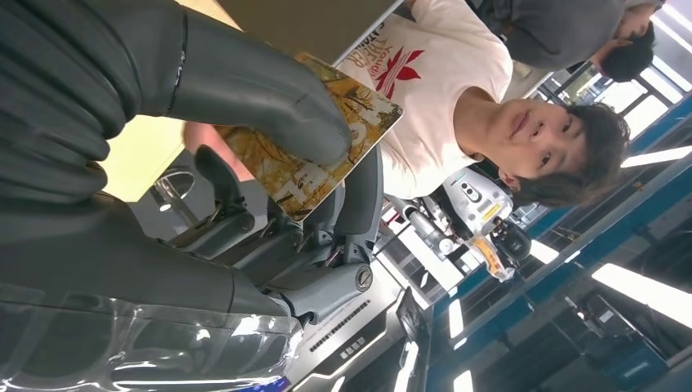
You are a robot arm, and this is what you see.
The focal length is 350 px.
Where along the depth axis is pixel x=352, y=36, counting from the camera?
approx. 27.5 cm

